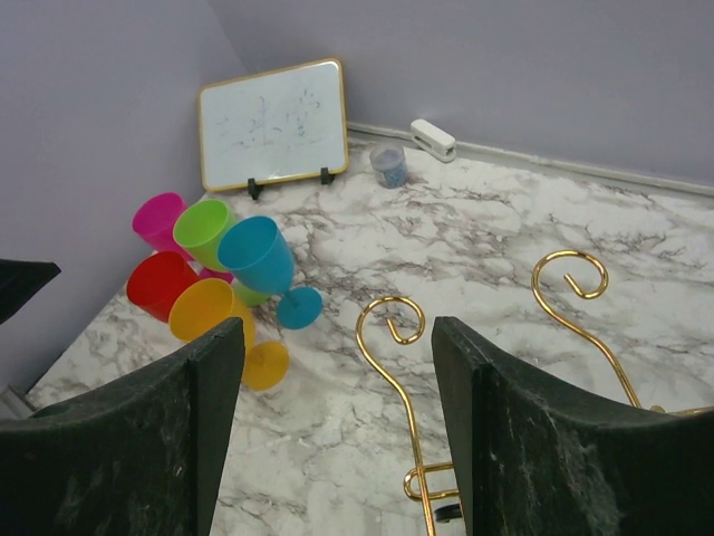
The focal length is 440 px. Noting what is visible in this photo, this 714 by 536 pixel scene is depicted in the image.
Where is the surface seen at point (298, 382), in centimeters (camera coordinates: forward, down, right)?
(60.1, 15.4, -8.3)

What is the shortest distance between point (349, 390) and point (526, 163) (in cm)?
45.9

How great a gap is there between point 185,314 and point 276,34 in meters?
0.582

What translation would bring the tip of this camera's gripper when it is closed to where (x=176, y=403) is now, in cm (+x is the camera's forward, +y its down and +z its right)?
(-5.9, 0.9, -3.1)

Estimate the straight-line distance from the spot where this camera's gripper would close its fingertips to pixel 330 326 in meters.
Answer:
0.494

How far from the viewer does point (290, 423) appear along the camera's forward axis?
57.0 centimetres

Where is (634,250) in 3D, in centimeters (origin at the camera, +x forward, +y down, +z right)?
(57.7, -2.6, 36.5)

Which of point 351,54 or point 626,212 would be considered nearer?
point 626,212

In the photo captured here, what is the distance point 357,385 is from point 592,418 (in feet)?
1.736

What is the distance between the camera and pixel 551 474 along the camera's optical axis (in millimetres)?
64

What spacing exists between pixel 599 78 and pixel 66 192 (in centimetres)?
82.8

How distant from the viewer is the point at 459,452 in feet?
0.385

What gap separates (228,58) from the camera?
906mm

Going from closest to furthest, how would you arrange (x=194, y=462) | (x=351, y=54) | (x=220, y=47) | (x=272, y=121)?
(x=194, y=462) → (x=351, y=54) → (x=272, y=121) → (x=220, y=47)

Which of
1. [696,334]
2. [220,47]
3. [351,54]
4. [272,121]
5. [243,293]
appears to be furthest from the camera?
[220,47]

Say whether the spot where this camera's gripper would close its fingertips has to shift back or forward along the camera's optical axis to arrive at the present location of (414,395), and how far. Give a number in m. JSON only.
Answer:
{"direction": "forward", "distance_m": 0.399}

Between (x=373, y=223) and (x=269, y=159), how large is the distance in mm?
251

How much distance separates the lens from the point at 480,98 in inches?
27.54

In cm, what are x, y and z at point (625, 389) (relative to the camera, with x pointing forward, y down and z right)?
(48.0, 13.1, 29.4)

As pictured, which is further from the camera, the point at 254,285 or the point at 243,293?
the point at 243,293

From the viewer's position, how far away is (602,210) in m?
0.625

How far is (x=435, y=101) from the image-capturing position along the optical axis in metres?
0.751

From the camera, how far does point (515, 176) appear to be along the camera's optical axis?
0.702 metres

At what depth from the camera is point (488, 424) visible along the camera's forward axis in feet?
0.303

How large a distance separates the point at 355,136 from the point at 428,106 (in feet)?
0.574

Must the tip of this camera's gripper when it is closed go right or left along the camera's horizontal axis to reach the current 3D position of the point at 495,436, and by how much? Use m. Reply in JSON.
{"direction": "right", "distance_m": 0.034}

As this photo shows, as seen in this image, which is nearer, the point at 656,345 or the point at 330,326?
the point at 656,345
